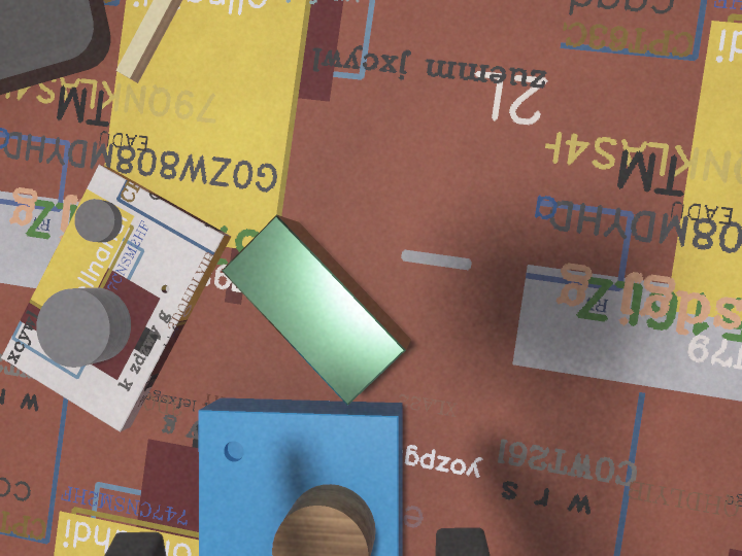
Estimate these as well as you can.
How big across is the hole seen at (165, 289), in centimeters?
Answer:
0.4 centimeters
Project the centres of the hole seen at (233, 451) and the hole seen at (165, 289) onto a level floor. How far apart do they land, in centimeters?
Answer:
8.4 centimeters
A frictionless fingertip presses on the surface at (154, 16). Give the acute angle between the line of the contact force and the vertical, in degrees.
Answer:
0 deg
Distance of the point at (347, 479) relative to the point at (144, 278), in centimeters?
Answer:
13.8 centimeters
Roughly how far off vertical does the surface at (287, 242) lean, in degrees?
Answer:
90 deg
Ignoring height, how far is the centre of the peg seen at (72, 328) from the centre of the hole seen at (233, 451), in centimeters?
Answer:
9.5 centimeters
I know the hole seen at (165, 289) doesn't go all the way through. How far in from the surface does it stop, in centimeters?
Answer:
0.5 centimeters
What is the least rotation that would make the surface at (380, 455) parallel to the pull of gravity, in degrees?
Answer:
90 deg
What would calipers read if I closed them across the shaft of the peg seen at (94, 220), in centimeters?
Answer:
2.1 centimeters
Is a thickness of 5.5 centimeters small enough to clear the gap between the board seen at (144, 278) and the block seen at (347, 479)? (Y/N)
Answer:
N
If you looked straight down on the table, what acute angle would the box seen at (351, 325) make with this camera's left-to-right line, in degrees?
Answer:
46 deg
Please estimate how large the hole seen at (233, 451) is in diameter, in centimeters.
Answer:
0.9 centimeters
